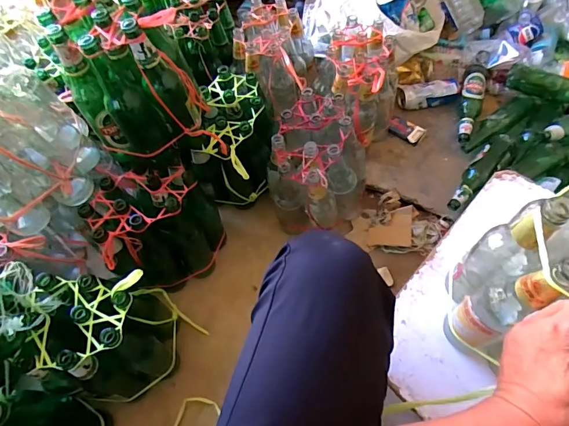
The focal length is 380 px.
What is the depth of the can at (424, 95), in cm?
111.7
